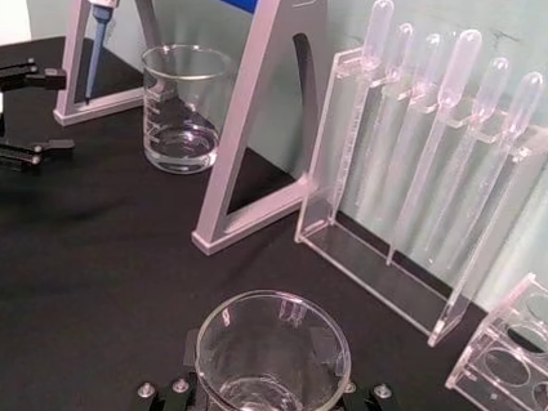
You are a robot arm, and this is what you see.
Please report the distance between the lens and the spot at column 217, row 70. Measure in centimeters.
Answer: approx. 54.1 cm
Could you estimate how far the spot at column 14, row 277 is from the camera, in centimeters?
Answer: approx. 40.4 cm
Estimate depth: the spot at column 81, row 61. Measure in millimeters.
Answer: approx. 676 mm
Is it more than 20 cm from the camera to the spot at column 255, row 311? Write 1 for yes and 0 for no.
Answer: 0
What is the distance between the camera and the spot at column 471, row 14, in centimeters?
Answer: approx. 37.3 cm
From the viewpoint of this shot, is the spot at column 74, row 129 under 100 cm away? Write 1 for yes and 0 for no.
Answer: 1
